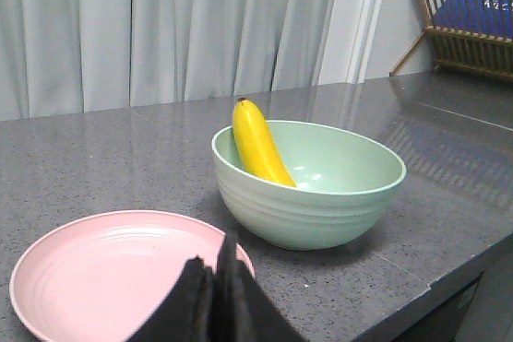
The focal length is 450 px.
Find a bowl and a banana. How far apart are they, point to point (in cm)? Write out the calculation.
Bowl: pixel (347, 176), depth: about 53.2 cm
Banana: pixel (257, 149), depth: about 49.1 cm
Difference across the image: about 11.2 cm
Depth difference = 53.2 - 49.1 = 4.1 cm
Straight-line distance = sqrt(difference across the image^2 + depth difference^2) = sqrt(11.2^2 + 4.1^2) = 11.9 cm
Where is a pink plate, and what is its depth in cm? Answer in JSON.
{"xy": [91, 280], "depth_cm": 39.1}
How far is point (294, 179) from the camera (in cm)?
55.8
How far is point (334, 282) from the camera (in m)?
0.427
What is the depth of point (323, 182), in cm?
54.8
